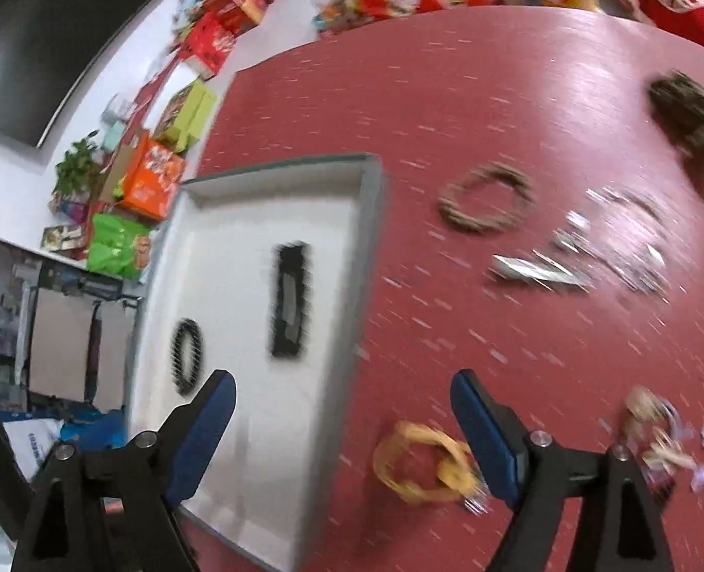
Q: Estimate the camera's range to the red tabletop located at (402, 109). Round it.
A: about 24 centimetres
Q: Estimate the camera's range to the spot at pixel (123, 237). Round it.
A: about 110 centimetres
Q: Estimate the camera's range to the spot at pixel (115, 159). Round it.
A: about 113 centimetres
